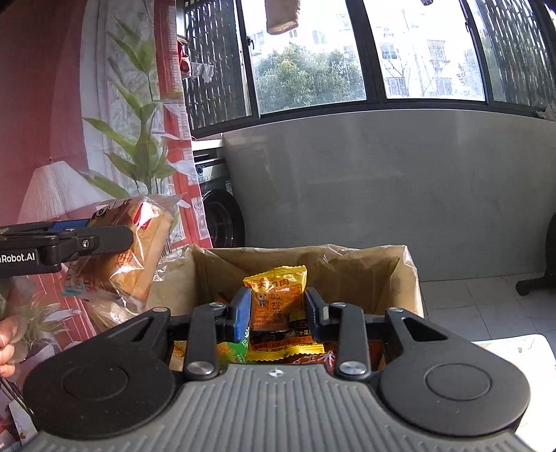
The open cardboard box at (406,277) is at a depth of 20.3 cm.
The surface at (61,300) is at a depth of 42.7 cm.
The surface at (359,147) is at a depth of 125.6 cm.
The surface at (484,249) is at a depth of 116.5 cm.
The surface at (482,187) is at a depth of 106.9 cm.
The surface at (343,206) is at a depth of 139.1 cm.
